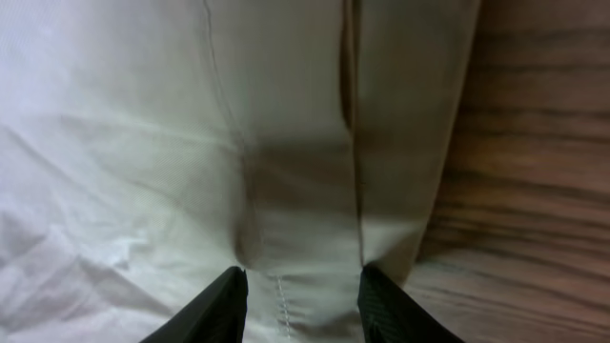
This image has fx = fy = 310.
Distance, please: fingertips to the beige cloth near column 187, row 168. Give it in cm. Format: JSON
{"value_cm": 4.9}
